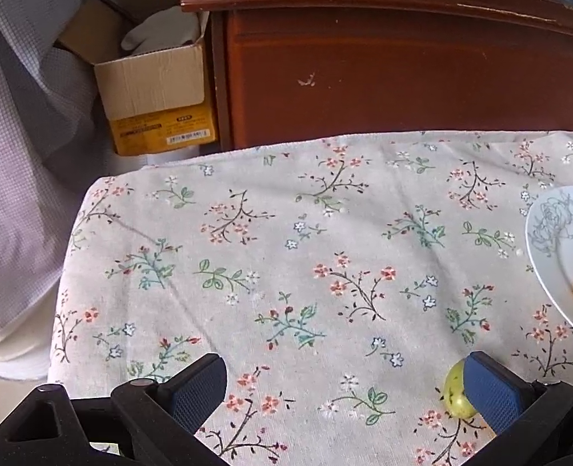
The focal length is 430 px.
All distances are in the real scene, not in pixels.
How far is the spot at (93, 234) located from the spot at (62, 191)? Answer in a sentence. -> The straight-line distance between the spot at (93, 234) and the spot at (62, 191) is 18.2 cm.
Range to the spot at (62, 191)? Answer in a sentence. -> From the lens, the spot at (62, 191) is about 45.1 cm away.
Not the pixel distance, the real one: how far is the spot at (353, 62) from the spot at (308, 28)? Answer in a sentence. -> Measured in 3D, the distance from the spot at (353, 62) to the spot at (308, 28) is 5.0 cm.
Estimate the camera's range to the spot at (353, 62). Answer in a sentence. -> Looking through the camera, the spot at (353, 62) is about 33.0 cm away.
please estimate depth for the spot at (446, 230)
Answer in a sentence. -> Relative to the camera, the spot at (446, 230) sits at a depth of 31.6 cm.
